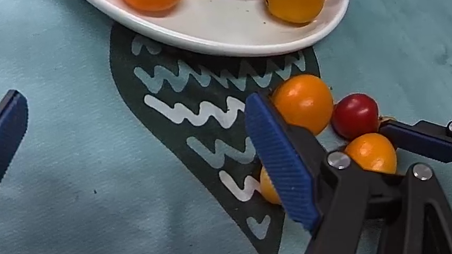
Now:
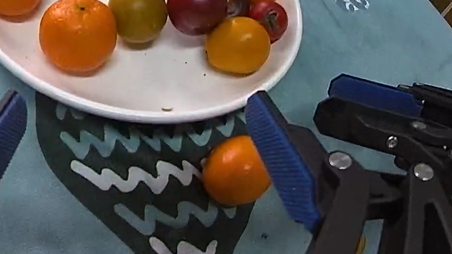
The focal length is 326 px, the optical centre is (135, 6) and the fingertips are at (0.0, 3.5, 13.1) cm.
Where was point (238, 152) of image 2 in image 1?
[300, 89]
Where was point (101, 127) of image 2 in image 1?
[175, 62]
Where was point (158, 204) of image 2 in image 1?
[227, 138]
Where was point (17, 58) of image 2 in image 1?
out of view
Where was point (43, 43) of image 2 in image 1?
out of view
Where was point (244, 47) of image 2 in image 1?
out of view
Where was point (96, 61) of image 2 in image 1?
[170, 1]
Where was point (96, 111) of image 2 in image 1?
[175, 41]
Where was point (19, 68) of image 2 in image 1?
[100, 0]
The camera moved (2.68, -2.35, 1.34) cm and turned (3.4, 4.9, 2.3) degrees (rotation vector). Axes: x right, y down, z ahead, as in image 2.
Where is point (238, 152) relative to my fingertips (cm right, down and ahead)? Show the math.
In image 1: (300, 89)
Lens distortion: too large to triangulate
Depth ≈ 14.3 cm
Right of the camera ≈ 5.1 cm
Down from the camera ≈ 7.2 cm
Offset = (right, down, depth) - fingertips = (5.1, 7.2, 14.3) - (0.0, 3.5, 13.1) = (5.1, 3.7, 1.2) cm
Would closing now pinch that exact spot? no
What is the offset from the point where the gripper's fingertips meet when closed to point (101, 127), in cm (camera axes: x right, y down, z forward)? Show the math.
In image 1: (175, 62)
Lens distortion: small
Without the rotation = (175, 62) rotated by (-3.4, -4.9, -2.3) degrees = (150, 81)
Parallax in x = 150 - 101 = 49 px
Pixels from centre = 150 - 135 = 15 px
Depth = (focal length · move right - pixels from centre · move ahead) / parallax = (326 · 2.68 - 15 · 1.34) / 49 = (873.68 - 20.1) / 49 = 853.58 / 49 = 17.4 cm
Right of the camera ≈ -1.9 cm
Down from the camera ≈ 6.8 cm
Offset = (right, down, depth) - fingertips = (-1.9, 6.8, 17.4) - (0.0, 3.5, 13.1) = (-1.9, 3.3, 4.3) cm
Would closing now pinch that exact spot? no
